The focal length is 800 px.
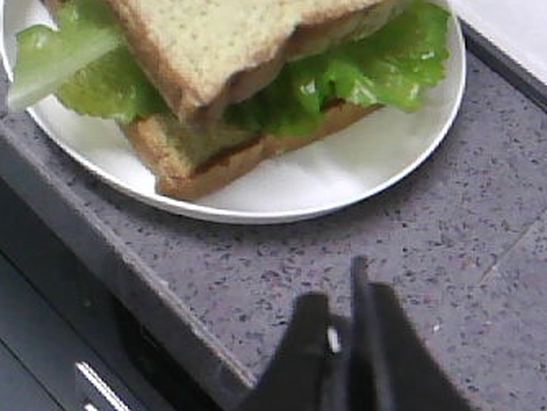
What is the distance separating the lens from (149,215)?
29.0cm

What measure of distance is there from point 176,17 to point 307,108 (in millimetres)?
59

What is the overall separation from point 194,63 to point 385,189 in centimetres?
10.7

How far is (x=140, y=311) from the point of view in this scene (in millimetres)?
296

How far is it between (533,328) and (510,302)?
0.01 m

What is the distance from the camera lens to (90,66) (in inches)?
10.82

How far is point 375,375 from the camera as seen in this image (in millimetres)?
89

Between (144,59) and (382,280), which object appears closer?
(144,59)

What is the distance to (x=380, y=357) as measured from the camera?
0.304 feet

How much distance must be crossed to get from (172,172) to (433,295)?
0.335 ft

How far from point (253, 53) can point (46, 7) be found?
4.78 inches

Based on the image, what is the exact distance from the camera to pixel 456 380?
0.902 feet

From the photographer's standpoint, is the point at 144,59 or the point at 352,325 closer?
the point at 352,325

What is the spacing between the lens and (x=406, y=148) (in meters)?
0.31

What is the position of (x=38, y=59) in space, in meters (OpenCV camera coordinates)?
(-0.073, -0.046, 0.257)

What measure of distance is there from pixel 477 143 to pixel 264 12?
0.413ft

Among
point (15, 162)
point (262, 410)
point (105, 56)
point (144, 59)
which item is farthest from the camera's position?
point (15, 162)

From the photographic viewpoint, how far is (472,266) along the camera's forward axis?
29.9cm

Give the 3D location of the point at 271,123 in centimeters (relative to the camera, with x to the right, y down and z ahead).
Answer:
(-0.1, -2.9, 29.0)

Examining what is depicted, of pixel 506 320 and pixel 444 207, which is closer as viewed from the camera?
pixel 506 320

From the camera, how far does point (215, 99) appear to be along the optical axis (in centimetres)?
23.6

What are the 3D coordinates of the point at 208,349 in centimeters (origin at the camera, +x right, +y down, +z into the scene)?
(-2.1, 4.6, 27.0)

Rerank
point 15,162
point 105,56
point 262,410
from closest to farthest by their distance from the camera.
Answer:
point 262,410 → point 105,56 → point 15,162
